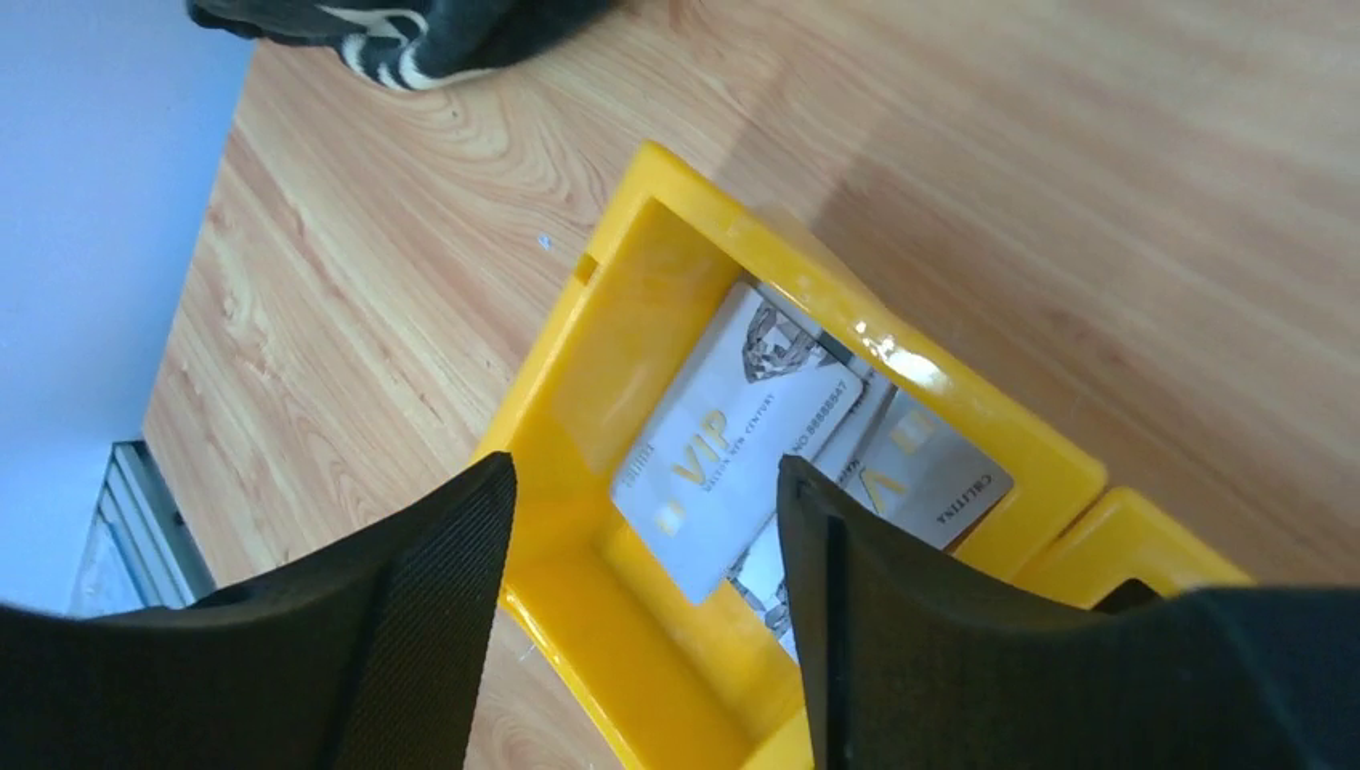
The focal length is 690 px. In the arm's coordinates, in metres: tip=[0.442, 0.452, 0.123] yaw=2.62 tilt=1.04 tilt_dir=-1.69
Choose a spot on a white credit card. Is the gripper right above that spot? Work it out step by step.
White credit card: pixel (757, 400)
Where the gripper would land: (811, 452)
Offset right in the picture ≈ -0.006 m
Offset up in the picture ≈ 0.016 m
Picture right, in the arm's axes = (cos(yaw), sin(yaw)) = (cos(2.62), sin(2.62)) = (-0.867, 0.498)
Picture up, in the arm's axes = (-sin(yaw), cos(yaw)) = (-0.498, -0.867)
Move = offset right × picture right + offset up × picture up = -0.006 × (-0.867, 0.498) + 0.016 × (-0.498, -0.867) = (-0.003, -0.017) m
Target = tip + move = (0.442, 0.452) + (-0.003, -0.017) = (0.439, 0.435) m
Length of the move = √((-0.003)² + (-0.017)²) = 0.017 m
Lined up (within 0.02 m)? 0.017 < 0.02, so yes
